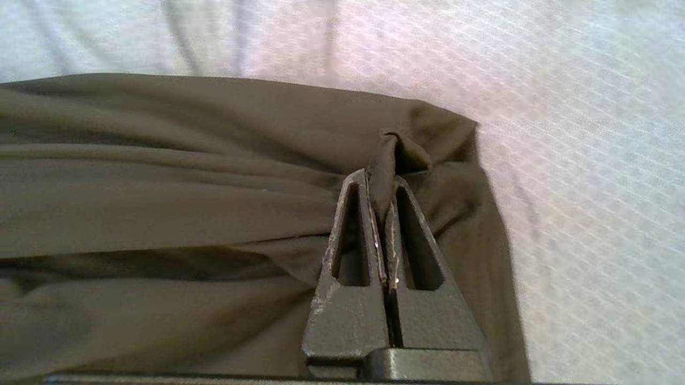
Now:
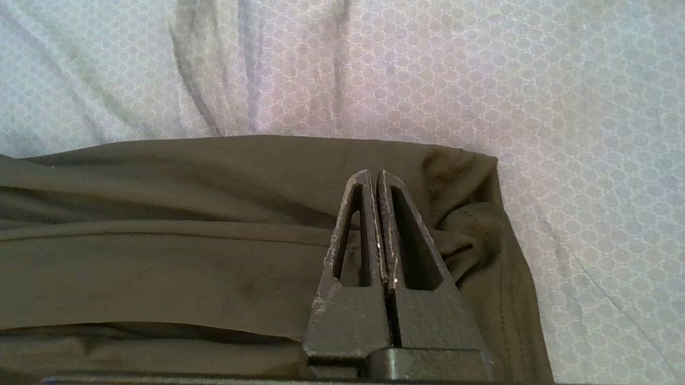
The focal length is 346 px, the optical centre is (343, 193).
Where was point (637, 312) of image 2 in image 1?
[599, 275]
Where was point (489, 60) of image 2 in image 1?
[473, 37]
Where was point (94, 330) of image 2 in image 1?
[32, 262]
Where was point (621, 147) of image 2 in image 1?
[588, 124]
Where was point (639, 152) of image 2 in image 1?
[603, 130]
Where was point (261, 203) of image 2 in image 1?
[240, 141]
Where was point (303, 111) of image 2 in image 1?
[292, 63]
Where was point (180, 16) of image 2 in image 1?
out of view
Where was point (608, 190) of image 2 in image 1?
[576, 162]
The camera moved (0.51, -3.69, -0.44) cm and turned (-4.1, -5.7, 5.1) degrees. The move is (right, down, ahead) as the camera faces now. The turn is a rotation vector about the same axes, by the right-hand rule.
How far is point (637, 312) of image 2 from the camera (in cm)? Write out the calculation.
In image 1: (599, 275)
Lens distortion: small
Corrected for the turn = (599, 275) rotated by (4.1, 5.7, -5.1) degrees = (659, 229)
Disparity in y = 229 - 312 = -83 px
Pixels from centre = 229 - 193 = 36 px
Depth = (focal length * move down - pixels from centre * move ahead) / disparity = (346 * (-3.69) - 36 * (-0.44)) / (-83) = (-1276.74 - (-15.84)) / (-83) = -1260.9 / (-83) = 15.2 cm
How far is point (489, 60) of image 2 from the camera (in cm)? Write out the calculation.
In image 1: (473, 37)
Lens distortion: small
Corrected for the turn = (473, 37) rotated by (4.1, 5.7, -5.1) degrees = (503, -15)
Disparity in y = -15 - 60 = -75 px
Pixels from centre = -15 - 193 = -208 px
Depth = (focal length * move down - pixels from centre * move ahead) / disparity = (346 * (-3.69) - (-208) * (-0.44)) / (-75) = (-1276.74 - 91.52) / (-75) = -1368.26 / (-75) = 18.2 cm
